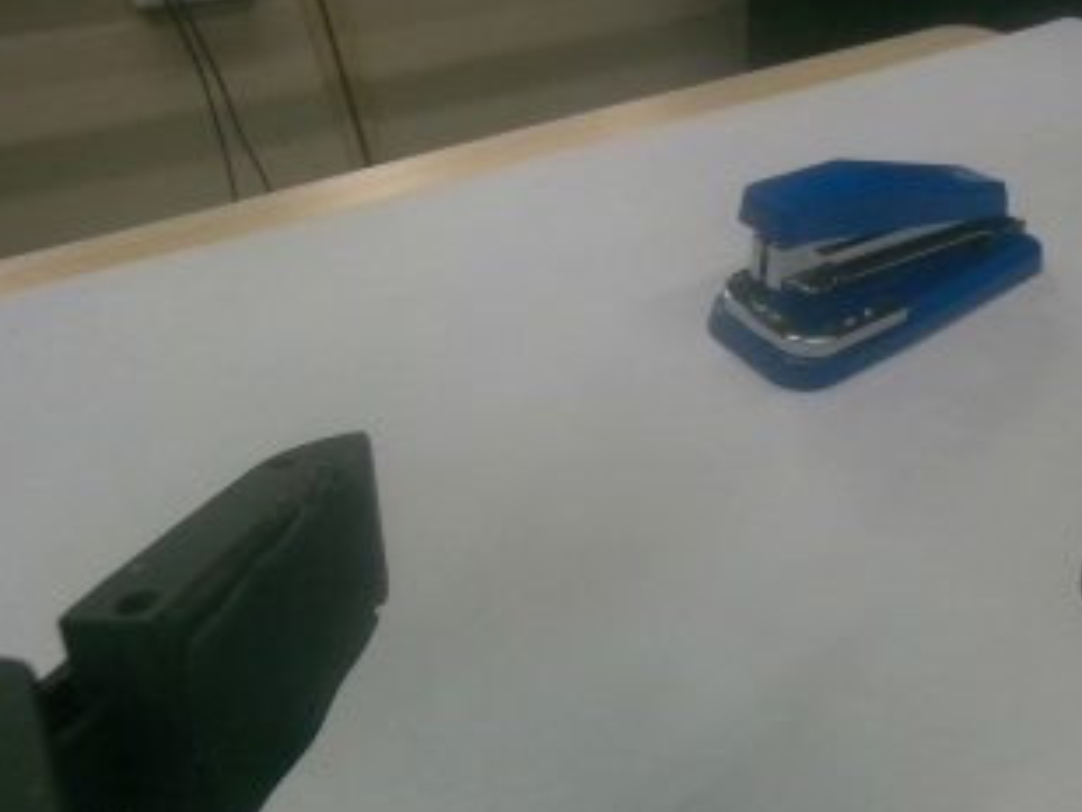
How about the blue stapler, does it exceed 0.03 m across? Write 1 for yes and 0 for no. 1
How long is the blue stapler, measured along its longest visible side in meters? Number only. 0.118
